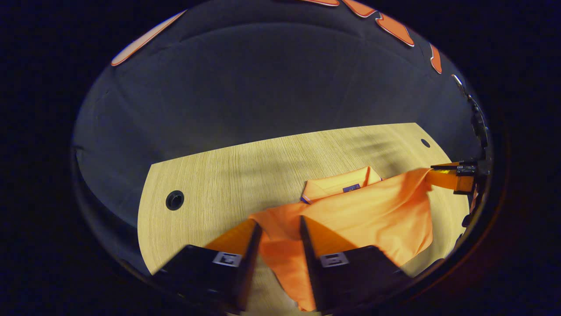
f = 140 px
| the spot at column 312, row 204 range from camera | 0.22m |
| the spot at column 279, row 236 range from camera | 0.17m |
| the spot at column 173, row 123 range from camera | 0.23m |
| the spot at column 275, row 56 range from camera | 0.18m |
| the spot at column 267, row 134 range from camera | 0.34m |
